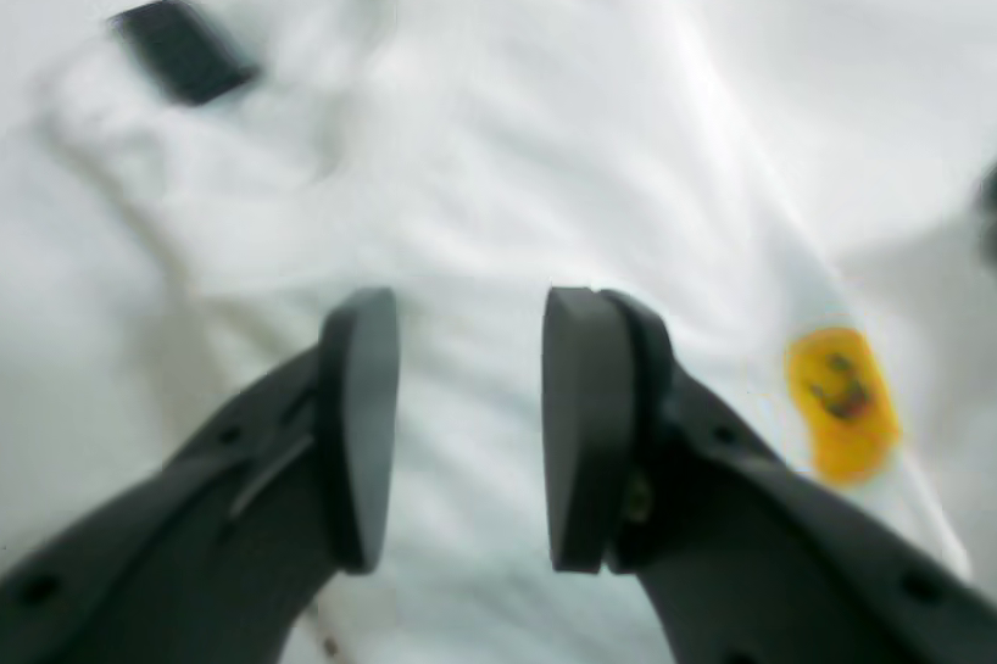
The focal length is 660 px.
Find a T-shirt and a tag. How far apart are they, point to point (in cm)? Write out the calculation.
T-shirt: pixel (524, 146), depth ≈ 20.8 cm
Tag: pixel (185, 48), depth ≈ 20.8 cm
Gap across the image ≈ 11.2 cm
Depth gap = 20.8 - 20.8 = 0.0 cm
Straight-line distance = √(gap across the image² + depth gap²) = √(11.2² + 0.0²) = 11.2 cm
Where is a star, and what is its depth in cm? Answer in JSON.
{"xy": [842, 406], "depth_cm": 20.6}
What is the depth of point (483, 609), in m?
0.202
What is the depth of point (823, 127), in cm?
21.1
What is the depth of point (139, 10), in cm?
20.9
